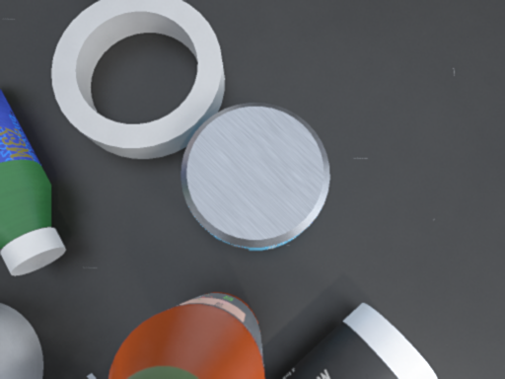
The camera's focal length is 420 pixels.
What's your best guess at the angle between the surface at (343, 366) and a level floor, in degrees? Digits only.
36
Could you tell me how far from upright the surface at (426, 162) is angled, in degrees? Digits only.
90
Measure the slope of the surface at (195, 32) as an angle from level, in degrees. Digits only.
1
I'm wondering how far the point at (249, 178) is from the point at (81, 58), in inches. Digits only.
5.3
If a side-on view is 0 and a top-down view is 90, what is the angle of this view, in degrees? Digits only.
79
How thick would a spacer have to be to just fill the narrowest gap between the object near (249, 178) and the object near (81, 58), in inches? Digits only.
0.2
